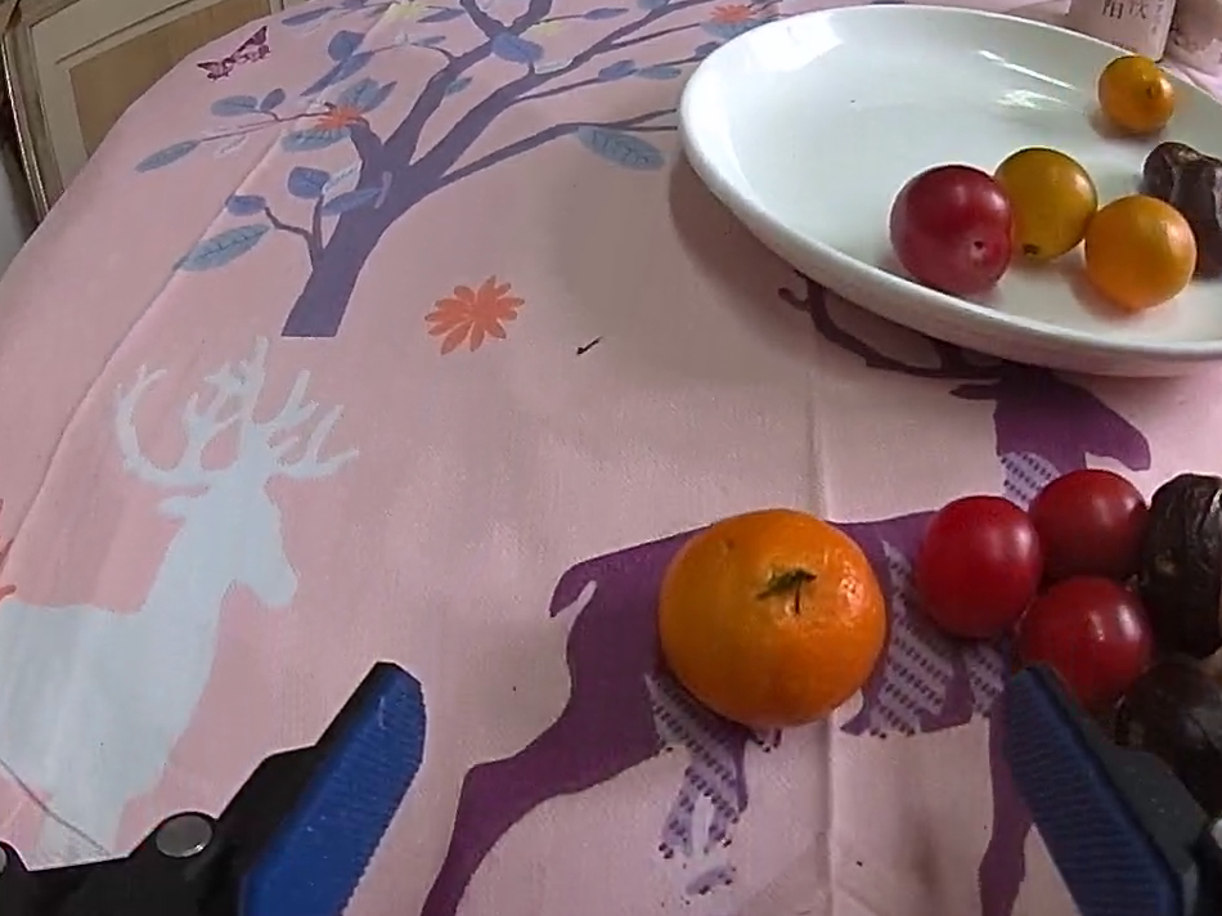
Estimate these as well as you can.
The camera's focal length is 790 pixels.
Measured from the camera, the tangerine is 141 millimetres away.
The span of the tangerine from edge to edge is 45 millimetres.
